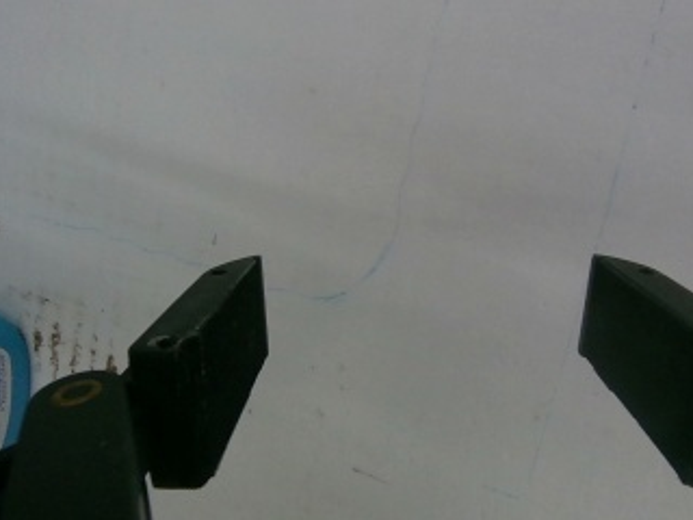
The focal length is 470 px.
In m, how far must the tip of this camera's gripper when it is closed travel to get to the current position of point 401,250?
0.07

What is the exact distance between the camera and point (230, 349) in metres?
0.09

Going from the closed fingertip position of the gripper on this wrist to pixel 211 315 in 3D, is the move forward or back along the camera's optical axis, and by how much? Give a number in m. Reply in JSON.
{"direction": "back", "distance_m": 0.034}

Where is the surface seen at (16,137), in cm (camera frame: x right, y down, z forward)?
(-16.0, -6.0, 23.9)

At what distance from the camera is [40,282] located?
0.24 meters

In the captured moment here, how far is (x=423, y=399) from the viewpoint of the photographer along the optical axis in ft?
0.59

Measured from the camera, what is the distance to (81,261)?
23.1 cm

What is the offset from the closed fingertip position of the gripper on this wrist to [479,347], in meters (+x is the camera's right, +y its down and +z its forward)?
(0.033, 0.026, 0.061)

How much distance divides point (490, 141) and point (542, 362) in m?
0.08

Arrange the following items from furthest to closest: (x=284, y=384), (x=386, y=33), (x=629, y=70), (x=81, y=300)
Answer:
(x=81, y=300) > (x=284, y=384) > (x=386, y=33) > (x=629, y=70)

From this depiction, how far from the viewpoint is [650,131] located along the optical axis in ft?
0.49

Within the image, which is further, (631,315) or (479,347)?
(479,347)

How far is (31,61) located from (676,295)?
277 millimetres

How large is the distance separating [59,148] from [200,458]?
212 mm

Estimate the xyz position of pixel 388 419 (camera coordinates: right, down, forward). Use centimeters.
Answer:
(1.7, 6.3, 18.6)

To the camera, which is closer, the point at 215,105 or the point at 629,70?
the point at 629,70

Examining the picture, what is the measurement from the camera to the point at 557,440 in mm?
165

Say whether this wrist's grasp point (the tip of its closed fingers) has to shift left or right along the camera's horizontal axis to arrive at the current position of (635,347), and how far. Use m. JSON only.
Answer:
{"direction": "right", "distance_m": 0.034}

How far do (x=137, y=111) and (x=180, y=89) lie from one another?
0.02 meters

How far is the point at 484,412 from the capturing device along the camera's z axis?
173mm

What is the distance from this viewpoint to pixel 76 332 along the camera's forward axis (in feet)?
0.77

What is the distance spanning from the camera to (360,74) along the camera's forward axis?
18.0 cm

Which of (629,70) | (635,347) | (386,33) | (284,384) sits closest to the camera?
(635,347)

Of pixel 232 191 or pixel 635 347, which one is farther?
pixel 232 191

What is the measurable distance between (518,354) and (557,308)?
0.02m

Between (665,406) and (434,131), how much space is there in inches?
4.90

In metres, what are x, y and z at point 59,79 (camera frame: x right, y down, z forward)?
(-0.133, -0.084, 0.228)
